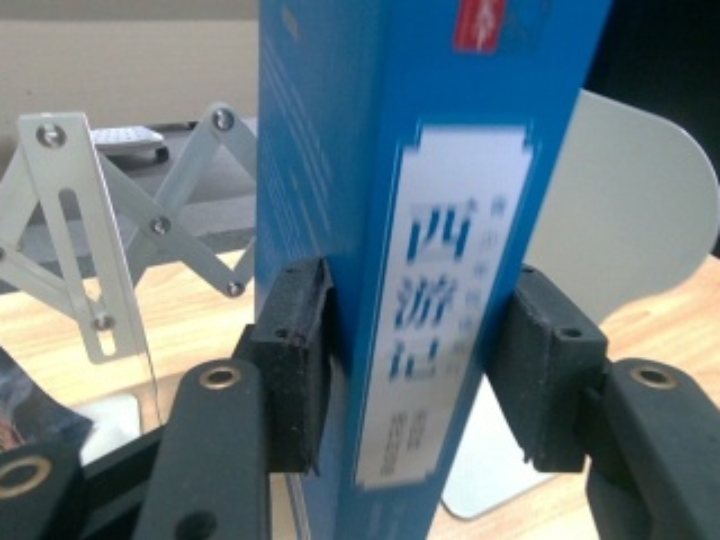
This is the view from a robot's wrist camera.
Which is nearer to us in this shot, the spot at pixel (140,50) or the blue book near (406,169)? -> blue book near (406,169)
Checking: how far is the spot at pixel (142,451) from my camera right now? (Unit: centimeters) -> 6.6
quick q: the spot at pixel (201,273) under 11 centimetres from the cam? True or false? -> False
